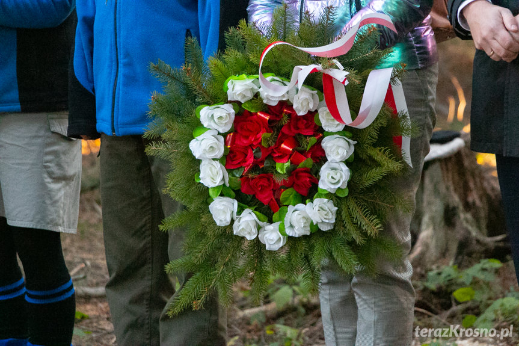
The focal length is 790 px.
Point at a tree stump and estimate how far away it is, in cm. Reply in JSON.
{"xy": [456, 212], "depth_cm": 289.7}
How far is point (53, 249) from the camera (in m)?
1.984
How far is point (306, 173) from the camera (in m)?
1.479
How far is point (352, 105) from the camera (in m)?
1.470
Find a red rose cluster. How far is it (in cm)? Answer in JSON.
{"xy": [278, 151], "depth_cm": 148.5}
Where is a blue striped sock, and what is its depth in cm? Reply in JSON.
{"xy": [50, 294], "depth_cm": 198.0}
